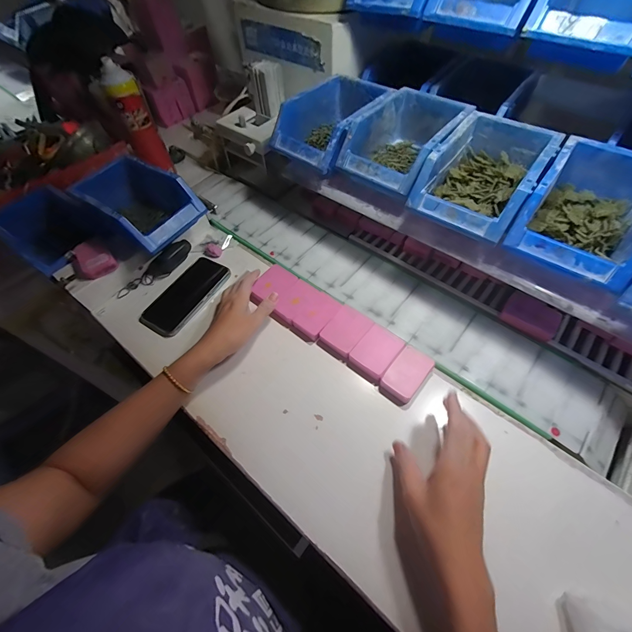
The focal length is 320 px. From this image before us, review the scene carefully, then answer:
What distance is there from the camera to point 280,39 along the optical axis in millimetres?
576

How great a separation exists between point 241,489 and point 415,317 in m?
0.357

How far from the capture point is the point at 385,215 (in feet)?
1.507

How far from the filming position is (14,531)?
0.720 feet

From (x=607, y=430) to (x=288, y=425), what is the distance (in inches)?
15.46

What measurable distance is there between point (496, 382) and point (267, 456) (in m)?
0.309

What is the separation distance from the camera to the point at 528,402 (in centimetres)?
39.7

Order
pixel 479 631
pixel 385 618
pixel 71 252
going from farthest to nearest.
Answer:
pixel 71 252, pixel 385 618, pixel 479 631

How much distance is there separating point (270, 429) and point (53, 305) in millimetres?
608

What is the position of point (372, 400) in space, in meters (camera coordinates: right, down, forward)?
(0.075, 0.111, 0.415)

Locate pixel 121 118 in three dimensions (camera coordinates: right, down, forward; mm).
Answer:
(-388, -393, 628)

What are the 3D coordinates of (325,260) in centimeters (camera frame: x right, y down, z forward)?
(1.6, -9.5, 54.1)

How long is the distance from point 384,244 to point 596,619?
50.5 cm

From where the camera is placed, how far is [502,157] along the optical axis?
17.75 inches

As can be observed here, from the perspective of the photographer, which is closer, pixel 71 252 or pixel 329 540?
pixel 329 540

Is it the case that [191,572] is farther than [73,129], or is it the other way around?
[73,129]

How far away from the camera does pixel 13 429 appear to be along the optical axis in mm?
1057

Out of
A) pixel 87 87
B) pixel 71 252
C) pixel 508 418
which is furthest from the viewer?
pixel 87 87

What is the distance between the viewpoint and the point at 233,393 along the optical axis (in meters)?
0.429

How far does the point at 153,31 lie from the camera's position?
76.7cm

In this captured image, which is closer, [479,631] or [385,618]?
[479,631]

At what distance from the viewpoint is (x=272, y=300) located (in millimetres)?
460

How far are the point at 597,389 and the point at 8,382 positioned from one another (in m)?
1.686
